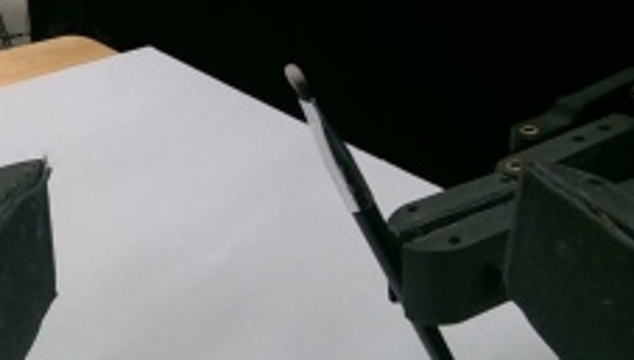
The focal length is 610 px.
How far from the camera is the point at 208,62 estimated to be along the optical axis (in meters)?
1.454

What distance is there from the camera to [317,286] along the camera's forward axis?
0.377 meters

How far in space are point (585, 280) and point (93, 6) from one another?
1561 millimetres

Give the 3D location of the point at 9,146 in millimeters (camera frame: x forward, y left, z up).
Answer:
(402, 218, 24)

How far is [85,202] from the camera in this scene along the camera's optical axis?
1.237ft

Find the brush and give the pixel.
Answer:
[353,193]

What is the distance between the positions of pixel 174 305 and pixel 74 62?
0.358m

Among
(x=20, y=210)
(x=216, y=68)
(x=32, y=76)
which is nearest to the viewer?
(x=20, y=210)

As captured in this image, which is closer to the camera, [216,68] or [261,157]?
[261,157]

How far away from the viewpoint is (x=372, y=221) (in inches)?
5.66

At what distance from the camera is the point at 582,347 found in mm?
89

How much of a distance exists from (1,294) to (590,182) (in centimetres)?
8.3

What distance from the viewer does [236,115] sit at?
1.764 feet

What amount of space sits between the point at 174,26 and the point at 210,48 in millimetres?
136

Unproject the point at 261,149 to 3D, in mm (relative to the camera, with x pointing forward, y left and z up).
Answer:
(498, 48, 26)

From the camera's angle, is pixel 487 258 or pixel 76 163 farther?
pixel 76 163

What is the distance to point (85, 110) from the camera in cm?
47.2

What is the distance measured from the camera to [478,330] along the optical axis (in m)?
0.383
